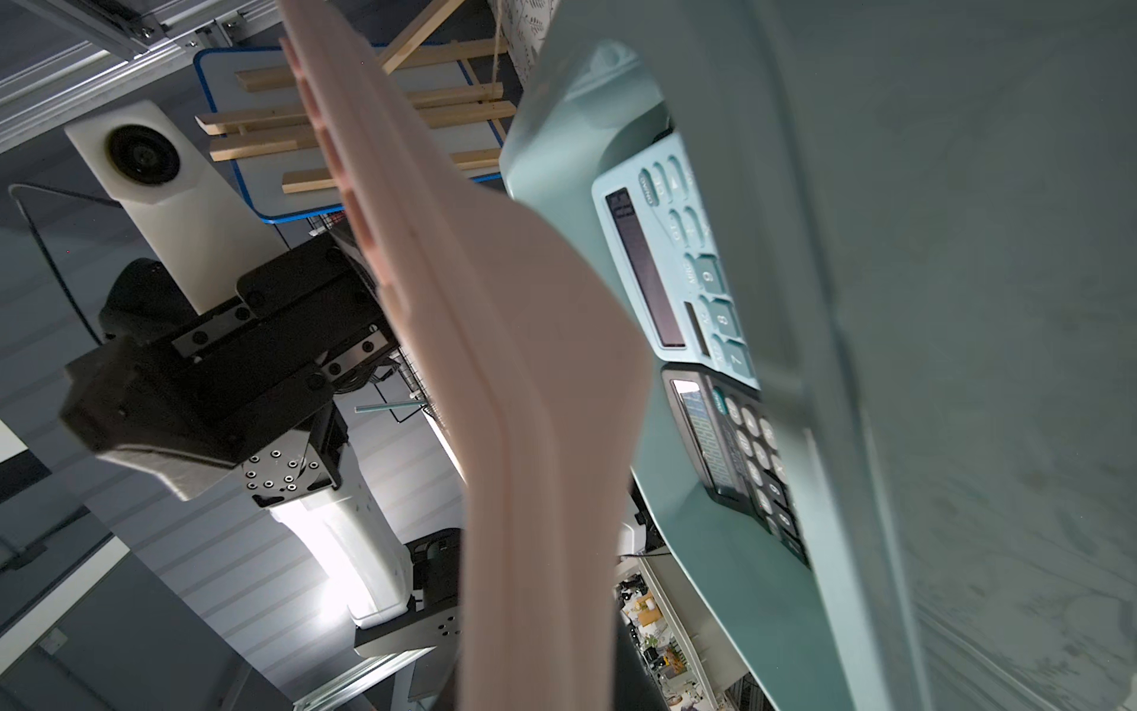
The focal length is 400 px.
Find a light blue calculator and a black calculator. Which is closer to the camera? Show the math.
Light blue calculator: pixel (645, 196), depth ~ 20.5 cm
Black calculator: pixel (716, 406), depth ~ 24.8 cm
Depths: 20.5 < 24.8
Answer: light blue calculator
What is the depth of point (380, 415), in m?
0.721
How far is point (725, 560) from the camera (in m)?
0.270
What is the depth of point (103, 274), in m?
0.587
